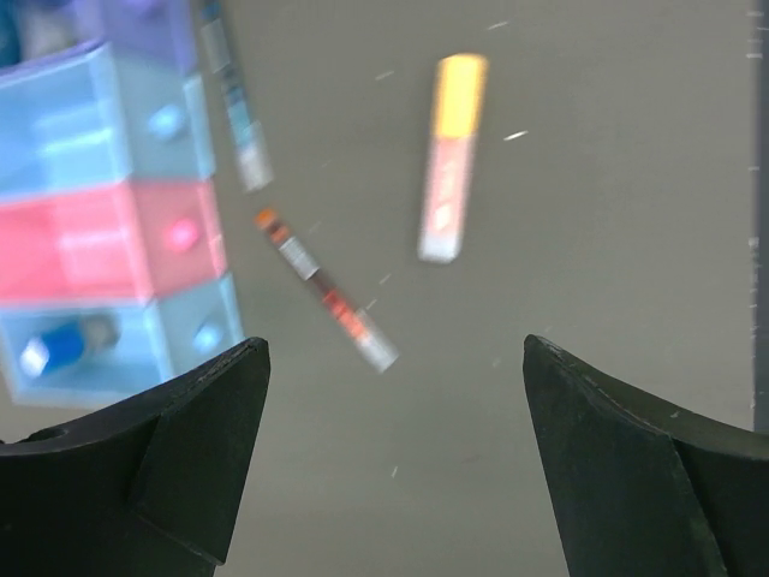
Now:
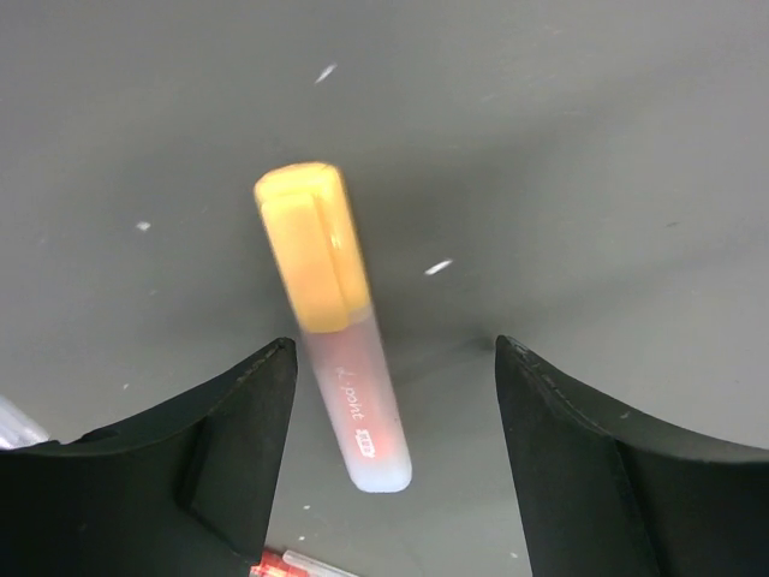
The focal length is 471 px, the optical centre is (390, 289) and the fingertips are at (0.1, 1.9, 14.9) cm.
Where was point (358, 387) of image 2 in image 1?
[451, 174]
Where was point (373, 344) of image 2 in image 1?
[469, 153]
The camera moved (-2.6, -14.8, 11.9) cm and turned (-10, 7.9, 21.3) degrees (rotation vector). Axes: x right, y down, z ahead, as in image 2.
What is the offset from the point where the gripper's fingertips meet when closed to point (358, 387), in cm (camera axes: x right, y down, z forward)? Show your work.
In image 1: (451, 174)
Lens distortion: small
With the camera's turn undone = (451, 174) rotated by (10, -7.9, -21.3) degrees = (324, 81)
Parallax in y = 81 − 387 = -306 px
Pixels from centre = 81 − 289 = -208 px
Depth = (focal length × move down − pixels from centre × move ahead) ÷ parallax = (471 × (-14.8) − (-208) × 11.9) ÷ (-306) = (-6970.8 − (-2475.2)) ÷ (-306) = -4495.6 ÷ (-306) = 14.7 cm
Right of the camera = (x − centre x) × depth ÷ focal length = (358 − 390) × 14.7 ÷ 471 = -1.0 cm
Down from the camera = (y − centre y) × depth ÷ focal length = (387 − 289) × 14.7 ÷ 471 = 3.1 cm
From the fingertips = (right, down, depth) − fingertips = (-1.0, 3.1, 14.7) − (0.1, 1.9, 14.9) = (-1.1, 1.2, -0.2) cm
Between the fingers? yes
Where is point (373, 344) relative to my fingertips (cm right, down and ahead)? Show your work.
In image 1: (469, 153)
Lens distortion: small
With the camera's turn undone = (469, 153) rotated by (10, -7.9, -21.3) degrees = (334, 52)
Parallax in y = 52 − 344 = -292 px
Pixels from centre = 52 − 289 = -237 px
Depth = (focal length × move down − pixels from centre × move ahead) ÷ parallax = (471 × (-14.8) − (-237) × 11.9) ÷ (-292) = (-6970.8 − (-2820.3)) ÷ (-292) = -4150.5 ÷ (-292) = 14.2 cm
Right of the camera = (x − centre x) × depth ÷ focal length = (373 − 390) × 14.2 ÷ 471 = -0.5 cm
Down from the camera = (y − centre y) × depth ÷ focal length = (344 − 289) × 14.2 ÷ 471 = 1.7 cm
From the fingertips = (right, down, depth) − fingertips = (-0.5, 1.7, 14.2) − (0.1, 1.9, 14.9) = (-0.6, -0.2, -0.7) cm
Between the fingers? yes
